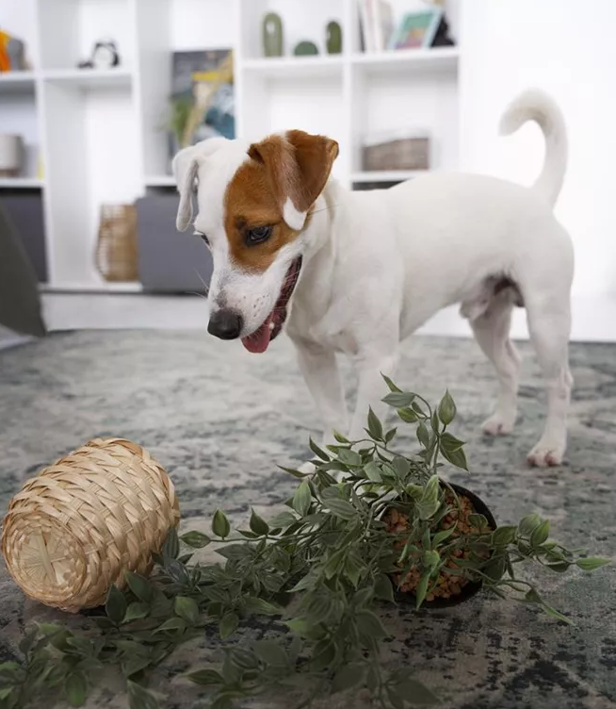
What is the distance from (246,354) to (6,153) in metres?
2.58

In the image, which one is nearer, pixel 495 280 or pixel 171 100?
pixel 495 280

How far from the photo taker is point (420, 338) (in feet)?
9.00

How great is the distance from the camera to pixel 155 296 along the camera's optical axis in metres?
4.00

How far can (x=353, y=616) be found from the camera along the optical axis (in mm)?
675

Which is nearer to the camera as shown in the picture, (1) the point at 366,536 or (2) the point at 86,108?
(1) the point at 366,536

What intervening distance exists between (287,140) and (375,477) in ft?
1.66

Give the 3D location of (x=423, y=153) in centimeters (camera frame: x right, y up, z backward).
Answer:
(58, 101, -378)

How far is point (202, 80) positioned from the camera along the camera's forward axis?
416 cm

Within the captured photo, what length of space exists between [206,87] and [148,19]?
460mm

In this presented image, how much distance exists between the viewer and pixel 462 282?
1.42 meters

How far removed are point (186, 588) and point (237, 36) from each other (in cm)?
348

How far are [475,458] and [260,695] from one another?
32.6 inches

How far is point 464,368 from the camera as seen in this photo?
2259 millimetres

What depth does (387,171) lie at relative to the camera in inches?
150

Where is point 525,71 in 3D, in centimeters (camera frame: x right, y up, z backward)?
(113, 147, -393)

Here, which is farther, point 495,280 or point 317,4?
point 317,4

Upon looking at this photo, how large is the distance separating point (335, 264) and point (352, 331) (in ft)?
0.37

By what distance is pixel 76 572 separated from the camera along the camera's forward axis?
85cm

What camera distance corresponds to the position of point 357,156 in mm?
3889

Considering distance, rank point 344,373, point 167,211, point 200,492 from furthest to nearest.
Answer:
point 167,211 > point 344,373 > point 200,492

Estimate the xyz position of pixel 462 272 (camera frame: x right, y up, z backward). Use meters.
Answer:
(0.28, 0.15, -1.40)

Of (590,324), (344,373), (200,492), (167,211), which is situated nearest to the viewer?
(200,492)
